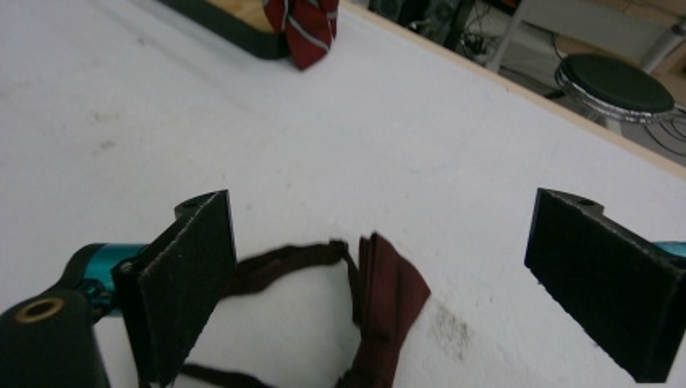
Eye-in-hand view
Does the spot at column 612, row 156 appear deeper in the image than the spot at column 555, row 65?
Nope

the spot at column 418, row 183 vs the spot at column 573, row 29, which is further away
The spot at column 573, row 29

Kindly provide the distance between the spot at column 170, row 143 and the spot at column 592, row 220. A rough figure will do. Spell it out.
Twenty-five centimetres

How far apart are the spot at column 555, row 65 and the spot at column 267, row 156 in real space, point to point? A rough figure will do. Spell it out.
Two hundred thirty-three centimetres

